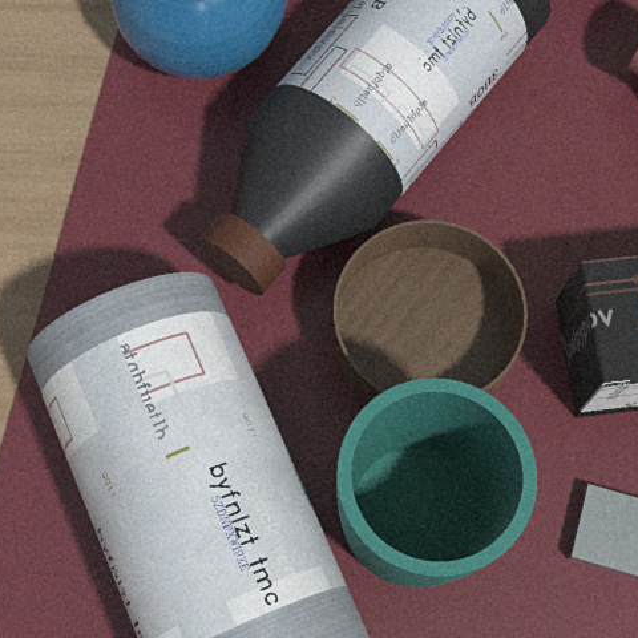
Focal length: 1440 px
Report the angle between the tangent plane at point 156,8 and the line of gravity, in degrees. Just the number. 41
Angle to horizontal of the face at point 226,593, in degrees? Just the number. 4
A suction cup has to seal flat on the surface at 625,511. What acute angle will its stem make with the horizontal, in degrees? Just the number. 90
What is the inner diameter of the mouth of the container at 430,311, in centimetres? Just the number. 7
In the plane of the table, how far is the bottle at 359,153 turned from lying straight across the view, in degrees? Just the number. 52
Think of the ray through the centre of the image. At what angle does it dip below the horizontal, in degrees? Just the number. 73
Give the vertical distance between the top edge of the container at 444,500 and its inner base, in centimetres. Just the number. 7
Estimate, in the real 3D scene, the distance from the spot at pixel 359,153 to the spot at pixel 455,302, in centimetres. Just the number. 7
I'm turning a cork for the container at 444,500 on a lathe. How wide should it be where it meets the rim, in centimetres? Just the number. 5
